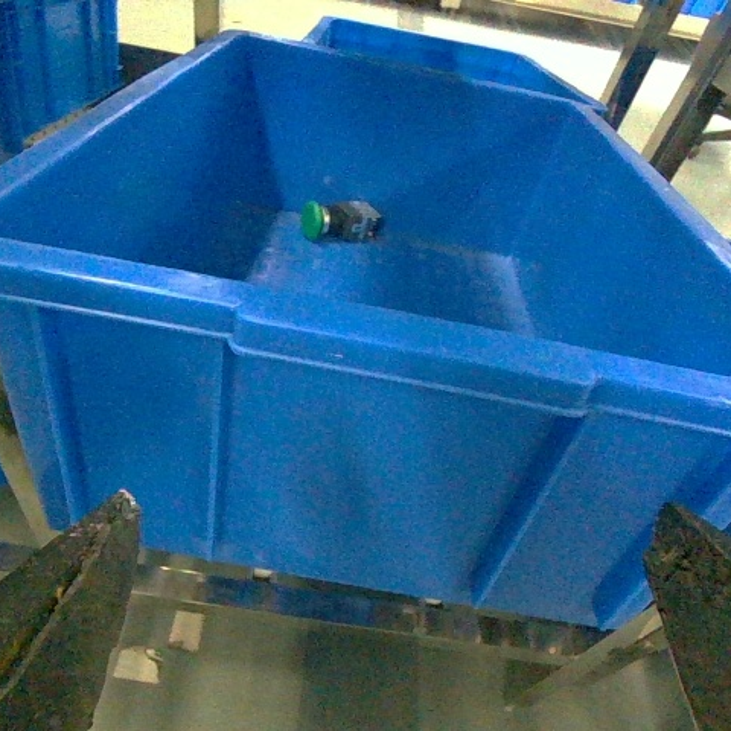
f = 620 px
Length of the green button at pixel [338, 221]?
around 8.3 cm
How far is the green button at pixel [338, 221] from where the picture was taken?
It's about 61.6 cm away.
Does the green button at pixel [338, 221] have a width larger than 6 cm?
No.
